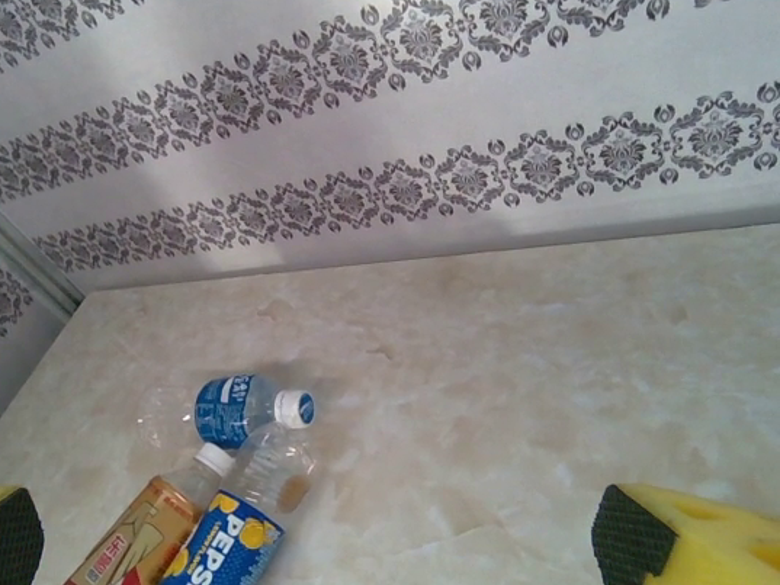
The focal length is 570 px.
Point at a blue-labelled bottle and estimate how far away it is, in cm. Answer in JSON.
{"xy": [238, 404], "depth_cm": 45.7}
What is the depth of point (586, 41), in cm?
38.4
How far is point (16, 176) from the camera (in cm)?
69.6
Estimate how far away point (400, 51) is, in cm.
43.1
